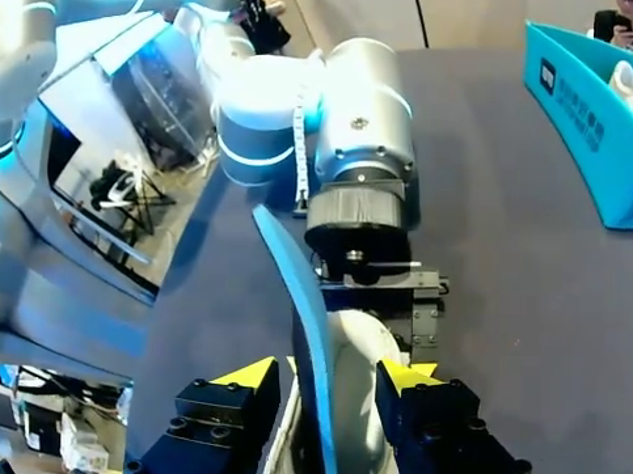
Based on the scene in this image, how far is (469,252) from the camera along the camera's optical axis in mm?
255

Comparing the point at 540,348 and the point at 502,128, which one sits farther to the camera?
the point at 502,128

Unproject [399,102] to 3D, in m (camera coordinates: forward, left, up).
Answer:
(0.240, -0.079, 0.134)

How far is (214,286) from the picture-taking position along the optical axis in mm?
356

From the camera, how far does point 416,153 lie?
1.176 feet

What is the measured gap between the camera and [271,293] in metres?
0.315

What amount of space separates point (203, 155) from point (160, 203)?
571 millimetres

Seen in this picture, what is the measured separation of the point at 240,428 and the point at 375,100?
261 mm

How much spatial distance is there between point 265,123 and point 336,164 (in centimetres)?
8.5

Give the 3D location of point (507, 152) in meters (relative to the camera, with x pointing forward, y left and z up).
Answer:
(0.304, -0.262, 0.124)

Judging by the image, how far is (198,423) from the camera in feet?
0.219

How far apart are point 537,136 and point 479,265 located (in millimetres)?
258

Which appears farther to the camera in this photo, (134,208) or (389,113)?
(134,208)

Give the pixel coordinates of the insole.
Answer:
(313, 356)

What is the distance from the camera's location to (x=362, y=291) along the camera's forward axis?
0.716ft

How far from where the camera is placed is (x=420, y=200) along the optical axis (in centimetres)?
31.2

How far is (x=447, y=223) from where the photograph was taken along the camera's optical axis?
0.929 ft

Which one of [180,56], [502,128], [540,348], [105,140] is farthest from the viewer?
[105,140]
